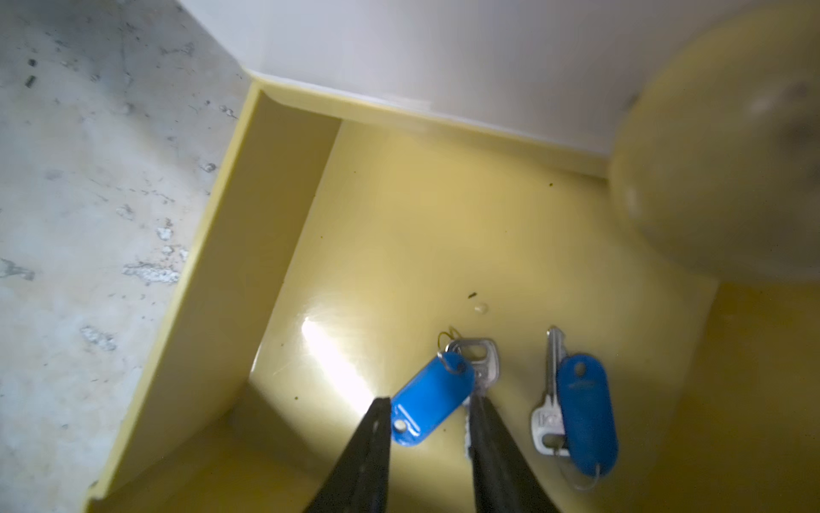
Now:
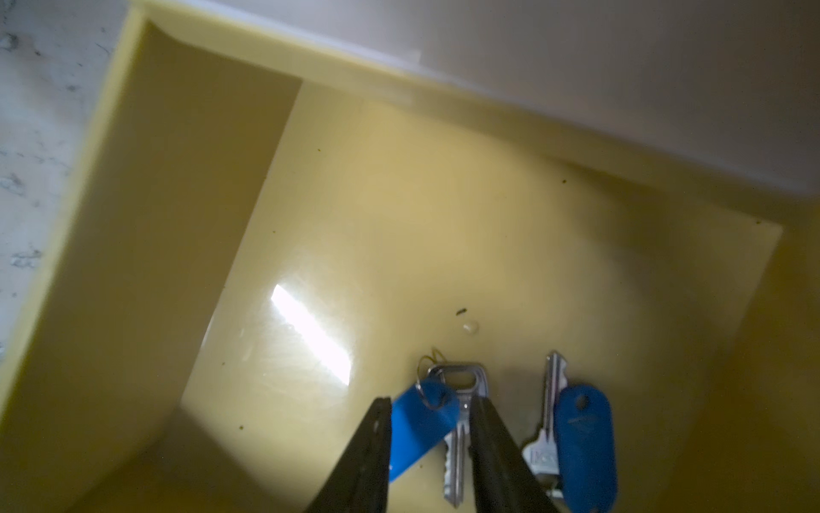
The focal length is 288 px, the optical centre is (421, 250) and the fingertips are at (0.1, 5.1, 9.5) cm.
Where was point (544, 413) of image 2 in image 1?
[548, 380]
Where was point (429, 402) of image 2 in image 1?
[450, 367]
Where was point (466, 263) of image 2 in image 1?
[475, 255]
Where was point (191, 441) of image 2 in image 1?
[257, 410]
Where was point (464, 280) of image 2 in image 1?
[476, 269]
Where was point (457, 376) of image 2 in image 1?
[471, 349]
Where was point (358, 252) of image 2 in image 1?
[387, 249]
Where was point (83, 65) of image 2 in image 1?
[178, 121]
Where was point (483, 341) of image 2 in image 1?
[492, 319]
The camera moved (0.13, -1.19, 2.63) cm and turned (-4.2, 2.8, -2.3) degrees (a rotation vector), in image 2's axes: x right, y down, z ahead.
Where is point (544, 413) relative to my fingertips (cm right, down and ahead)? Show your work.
Same point in image 1: (548, 380)
Lens distortion: small
Corrected for the turn = (548, 380) rotated by (4.2, -2.8, 2.3) degrees = (523, 358)
Shift in y = 358 − 413 = -55 px
Pixels from centre = 358 − 250 = 108 px
Depth = (focal length × move down − pixels from centre × move ahead) / shift = (288 × (-1.19) − 108 × 2.63) / (-55) = (-342.72 − 284.04) / (-55) = -626.76 / (-55) = 11.4 cm
Right of the camera ≈ 4.8 cm
Down from the camera ≈ 6.0 cm
From the fingertips = (right, down, depth) − fingertips = (4.8, 6.0, 11.4) − (0.1, 5.1, 9.5) = (4.7, 0.9, 1.9) cm
Between the fingers? maybe
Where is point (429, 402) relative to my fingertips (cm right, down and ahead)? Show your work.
Same point in image 1: (450, 367)
Lens distortion: small
Corrected for the turn = (450, 367) rotated by (4.2, -2.8, 2.3) degrees = (431, 343)
Shift in y = 343 − 402 = -59 px
Pixels from centre = 343 − 250 = 93 px
Depth = (focal length × move down − pixels from centre × move ahead) / shift = (288 × (-1.19) − 93 × 2.63) / (-59) = (-342.72 − 244.59) / (-59) = -587.31 / (-59) = 10.0 cm
Right of the camera ≈ 0.2 cm
Down from the camera ≈ 4.9 cm
From the fingertips = (right, down, depth) − fingertips = (0.2, 4.9, 10.0) − (0.1, 5.1, 9.5) = (0.1, -0.2, 0.5) cm
Between the fingers? yes
